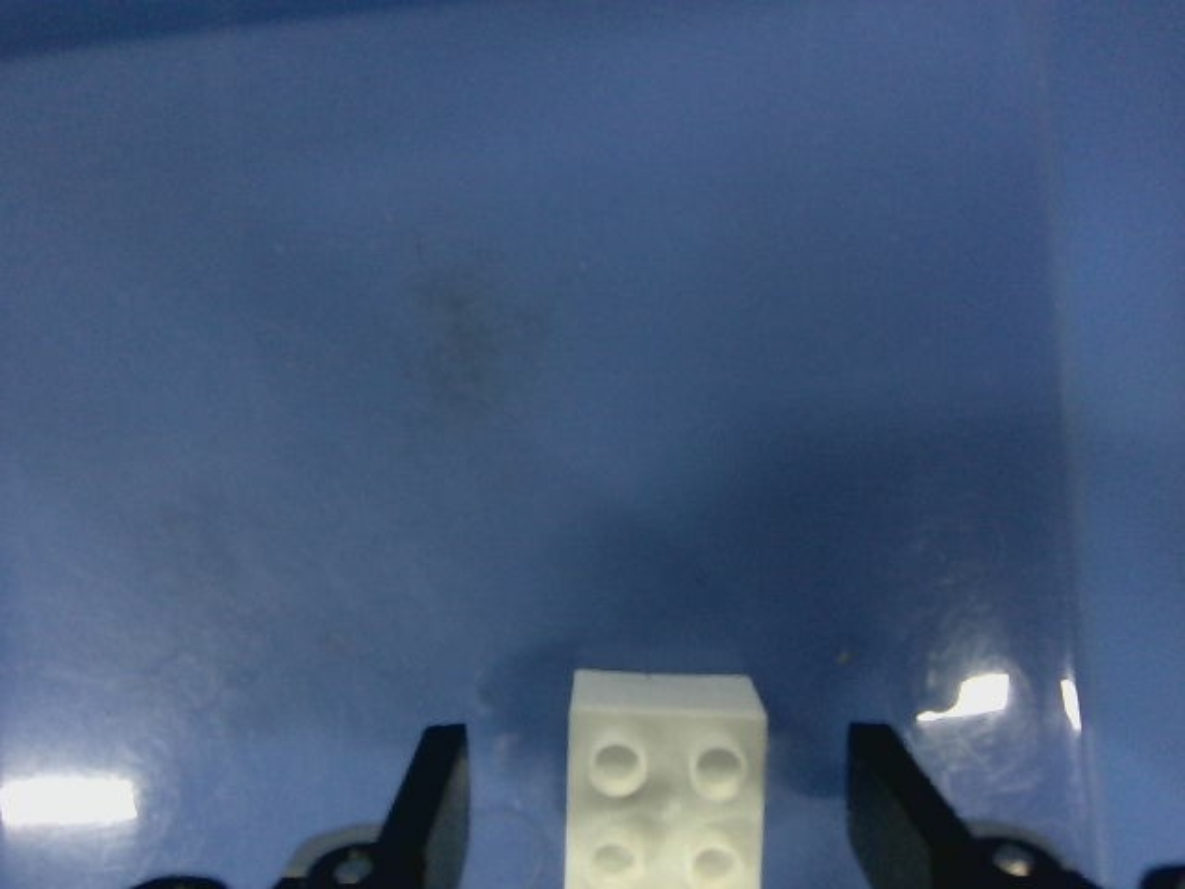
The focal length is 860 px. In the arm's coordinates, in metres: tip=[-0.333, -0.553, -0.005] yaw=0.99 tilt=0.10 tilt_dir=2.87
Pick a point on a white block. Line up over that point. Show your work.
White block: pixel (663, 749)
Spot straight below the gripper: (663, 756)
Error right in the image ≈ 0.000 m
Error up in the image ≈ 0.009 m
Image right, in the arm's axes = (cos(yaw), sin(yaw)) = (cos(0.99), sin(0.99)) = (0.549, 0.836)
Image up, in the arm's axes = (-sin(yaw), cos(yaw)) = (-0.836, 0.549)
Move = error right × image right + error up × image up = 0.000 × (0.549, 0.836) + 0.009 × (-0.836, 0.549) = (-0.008, 0.005) m
New position = tip + move = (-0.333, -0.553) + (-0.008, 0.005) = (-0.341, -0.548) m
Distance to move = √((-0.008)² + 0.005²) = 0.009 m
Lined up before the move (within 0.02 m)? 0.009 < 0.02, so yes
